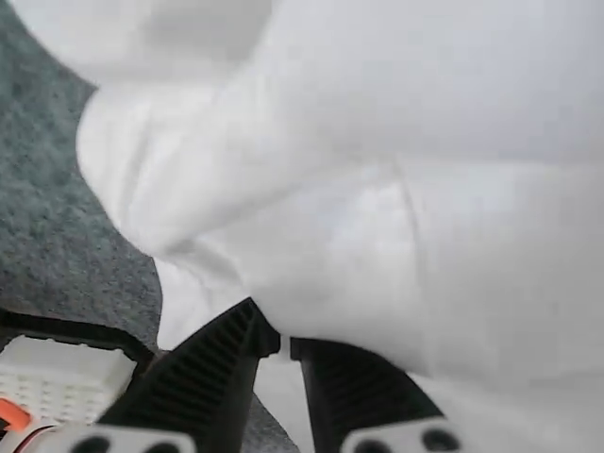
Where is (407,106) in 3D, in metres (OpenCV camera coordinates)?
(0.019, -0.024, 0.086)

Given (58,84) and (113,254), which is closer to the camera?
(58,84)

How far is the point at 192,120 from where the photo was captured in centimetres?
9.5

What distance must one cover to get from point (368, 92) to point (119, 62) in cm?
5.2

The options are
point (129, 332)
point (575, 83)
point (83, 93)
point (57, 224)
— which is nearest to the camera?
point (575, 83)

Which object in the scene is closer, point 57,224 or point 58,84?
point 58,84

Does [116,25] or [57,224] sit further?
[57,224]

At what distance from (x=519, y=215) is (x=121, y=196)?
0.10 metres

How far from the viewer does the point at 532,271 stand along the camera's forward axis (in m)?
0.10

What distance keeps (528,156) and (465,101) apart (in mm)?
18

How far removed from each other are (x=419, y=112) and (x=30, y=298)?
0.514 ft

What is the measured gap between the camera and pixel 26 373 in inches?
6.43

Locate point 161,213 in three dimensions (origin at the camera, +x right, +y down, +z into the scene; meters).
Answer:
(-0.038, -0.003, 0.107)

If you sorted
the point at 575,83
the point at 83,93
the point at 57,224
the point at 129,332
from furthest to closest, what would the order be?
the point at 129,332, the point at 57,224, the point at 83,93, the point at 575,83

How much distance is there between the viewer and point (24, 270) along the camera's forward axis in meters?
0.15

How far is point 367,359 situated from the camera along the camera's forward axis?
0.10 meters

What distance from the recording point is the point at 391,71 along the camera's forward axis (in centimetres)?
8.3

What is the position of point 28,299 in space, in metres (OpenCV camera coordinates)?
(-0.107, 0.028, 0.162)

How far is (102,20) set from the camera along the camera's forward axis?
87 mm

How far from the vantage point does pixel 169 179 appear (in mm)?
103

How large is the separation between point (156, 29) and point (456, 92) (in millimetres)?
60

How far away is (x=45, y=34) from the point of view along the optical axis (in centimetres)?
9.1
